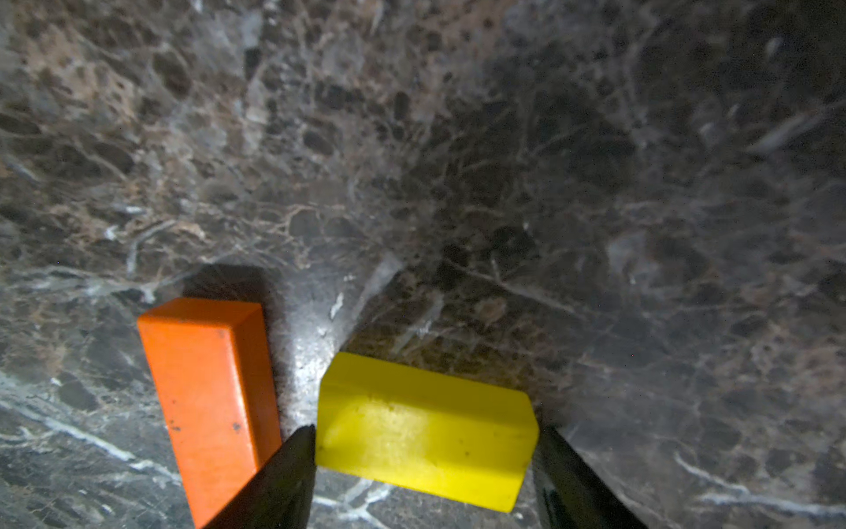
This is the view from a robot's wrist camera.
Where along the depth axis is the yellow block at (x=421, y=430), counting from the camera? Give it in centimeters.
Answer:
8.2
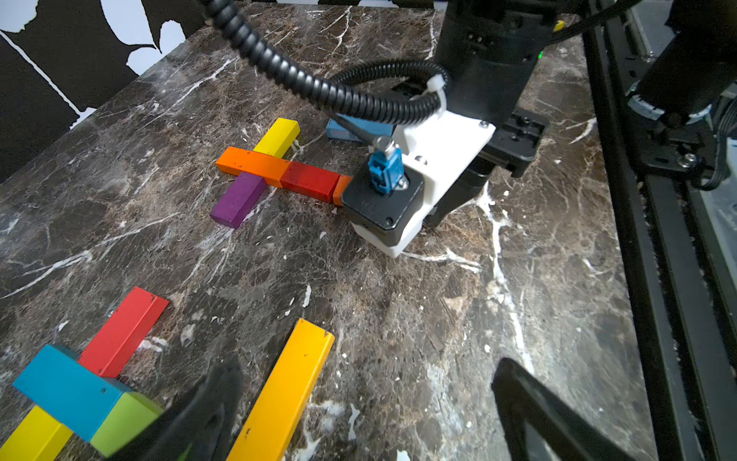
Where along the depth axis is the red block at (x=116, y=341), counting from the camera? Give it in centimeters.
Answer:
20.4
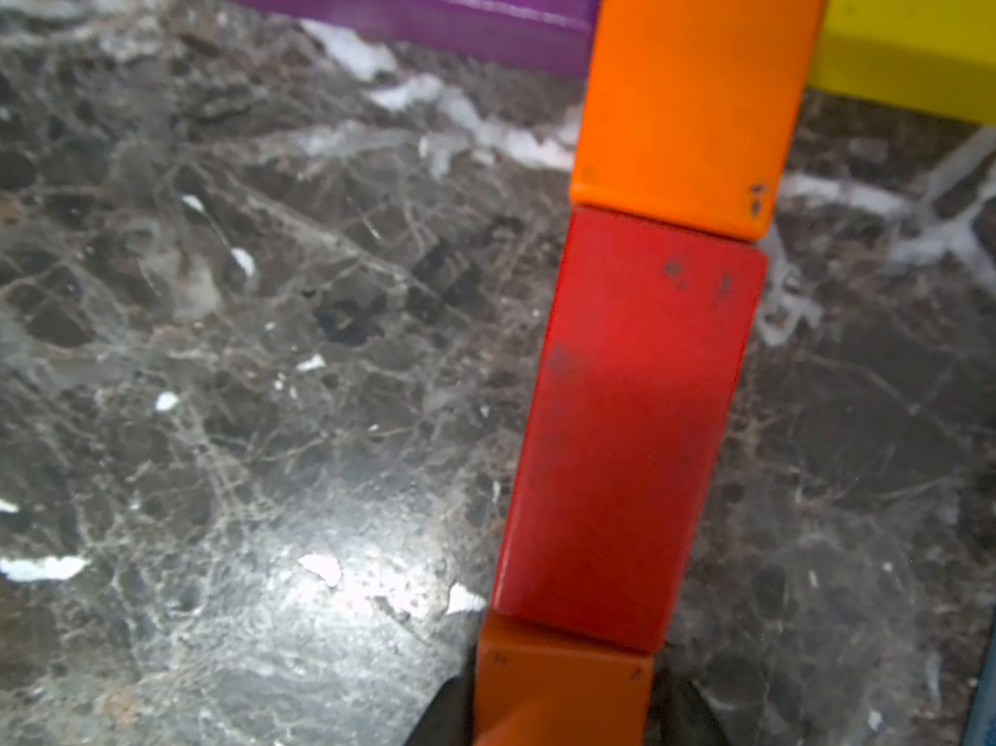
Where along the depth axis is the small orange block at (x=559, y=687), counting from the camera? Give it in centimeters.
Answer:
8.1
